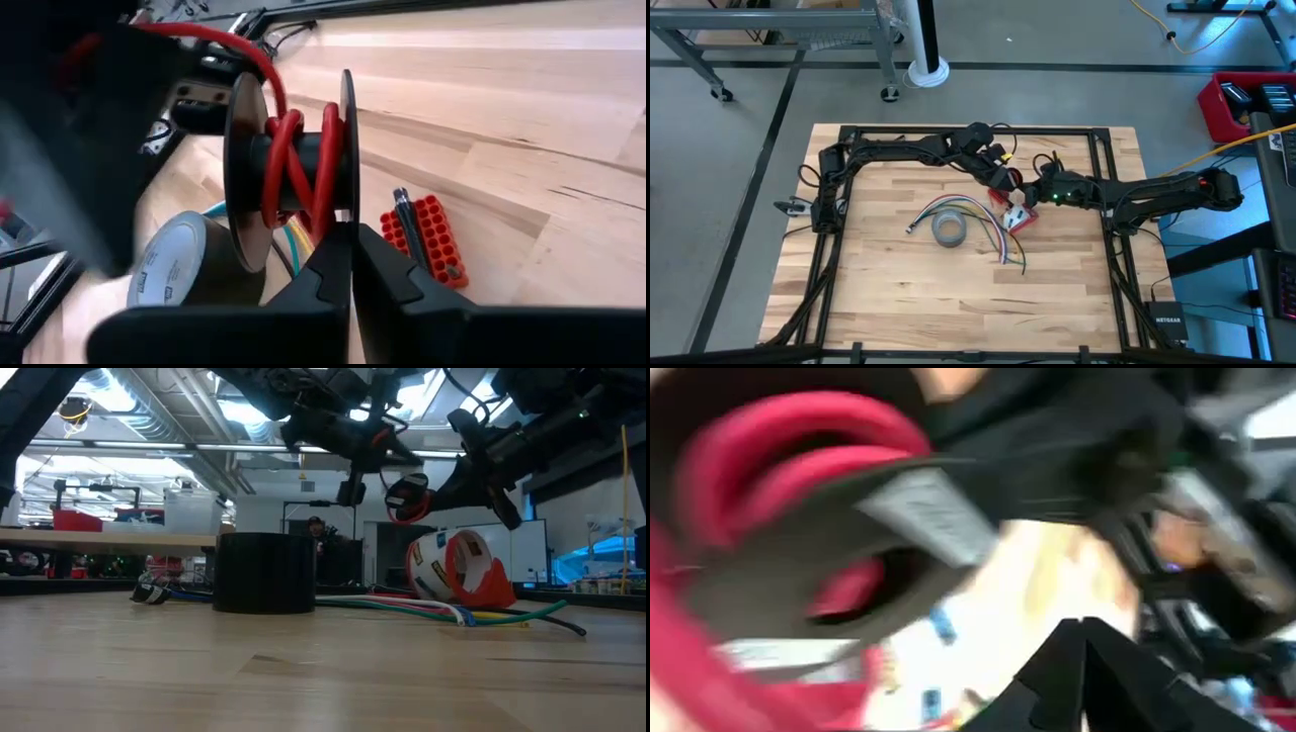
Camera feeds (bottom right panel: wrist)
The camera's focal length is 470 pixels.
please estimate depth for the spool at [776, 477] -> 8.5 centimeters.
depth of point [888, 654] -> I'd estimate 29.1 centimeters.
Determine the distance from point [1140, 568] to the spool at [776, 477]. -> About 56.3 centimeters, straight-line.
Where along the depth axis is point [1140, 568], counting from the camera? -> Its depth is about 58.8 centimeters.
